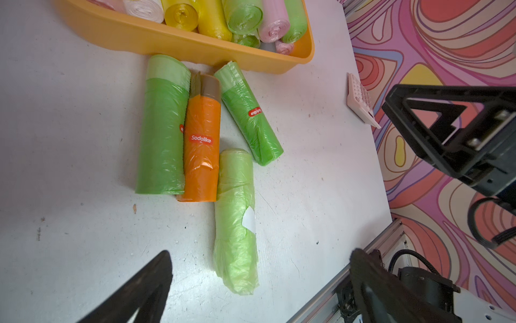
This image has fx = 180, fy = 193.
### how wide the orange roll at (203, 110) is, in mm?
Around 40 millimeters.

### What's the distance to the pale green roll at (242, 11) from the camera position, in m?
Around 0.22 meters.

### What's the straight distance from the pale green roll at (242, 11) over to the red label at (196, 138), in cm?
Around 16 centimeters.

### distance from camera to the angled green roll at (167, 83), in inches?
Around 8 inches.

